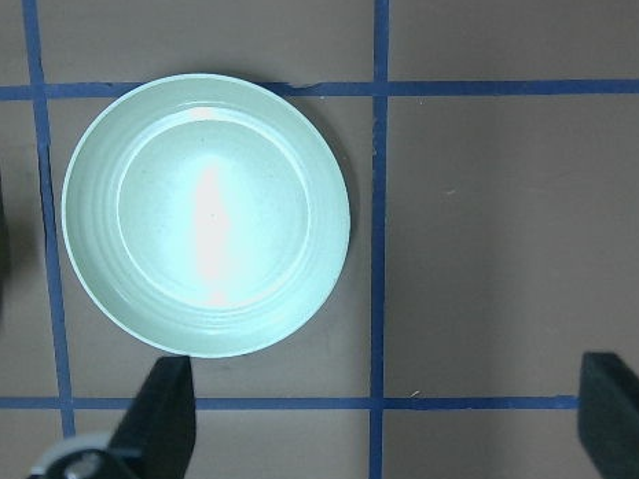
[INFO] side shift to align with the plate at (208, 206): 110 mm to the left.
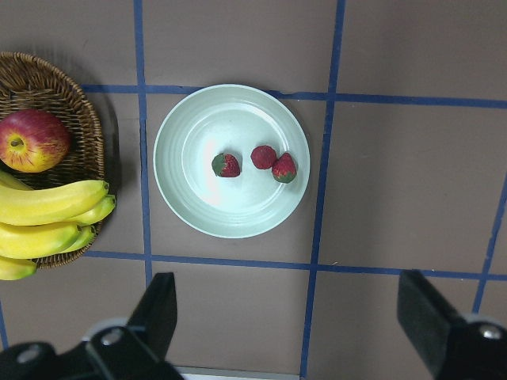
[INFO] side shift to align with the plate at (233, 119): 52 mm to the left.
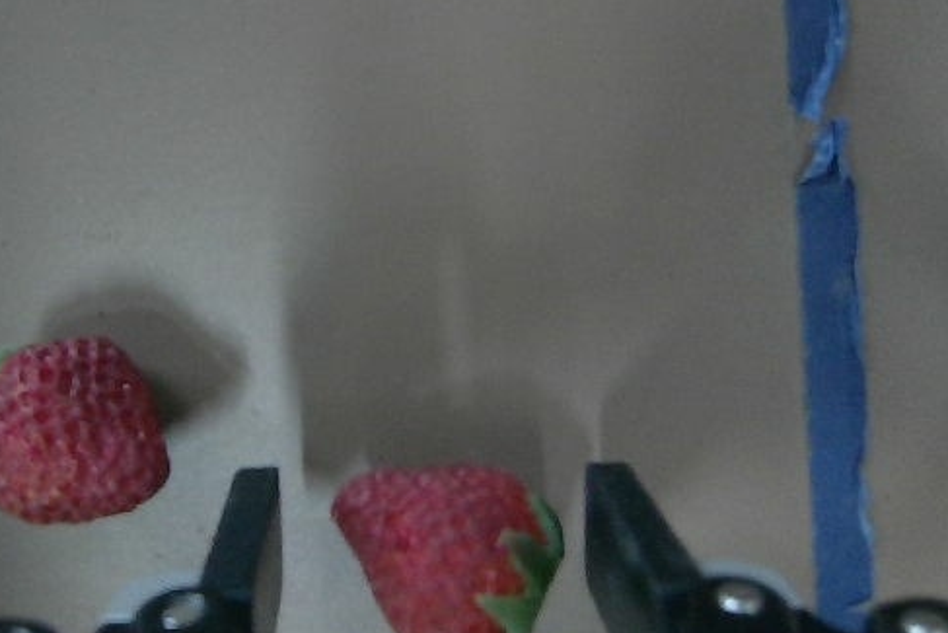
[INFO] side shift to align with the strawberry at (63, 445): 61 mm to the left.
